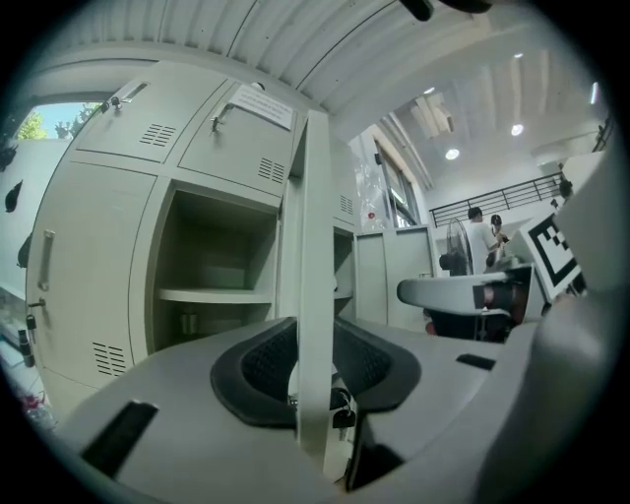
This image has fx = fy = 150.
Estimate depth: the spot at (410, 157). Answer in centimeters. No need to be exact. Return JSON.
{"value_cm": 389}
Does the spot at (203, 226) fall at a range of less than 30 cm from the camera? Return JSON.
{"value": false}
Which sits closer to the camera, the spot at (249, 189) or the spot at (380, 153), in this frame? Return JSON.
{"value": "spot at (249, 189)"}
